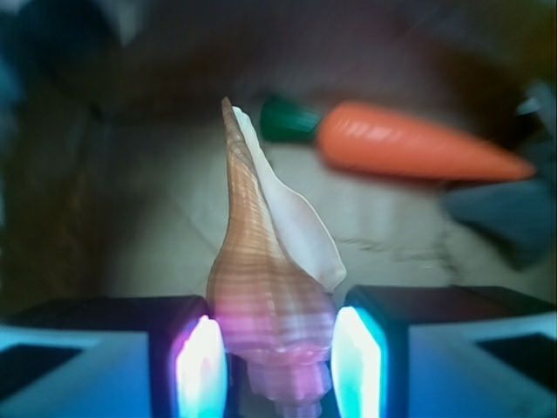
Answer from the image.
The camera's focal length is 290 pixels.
[INFO] the surface at (151, 252) camera depth: 158 mm.
[INFO] the surface at (261, 121) camera depth: 162 mm.
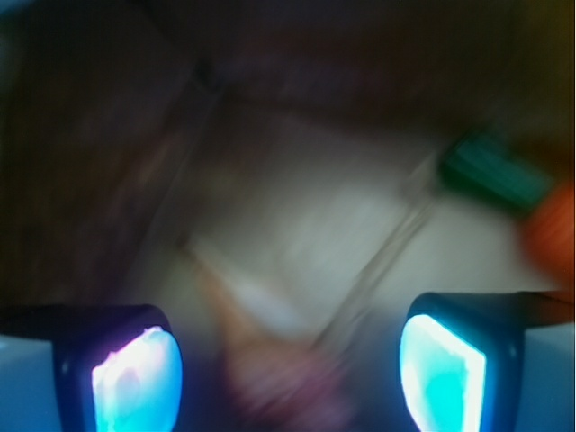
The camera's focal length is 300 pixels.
[INFO] the surface at (433, 104) camera depth: 104 mm.
[INFO] the surface at (200, 367) camera depth: 105 mm.
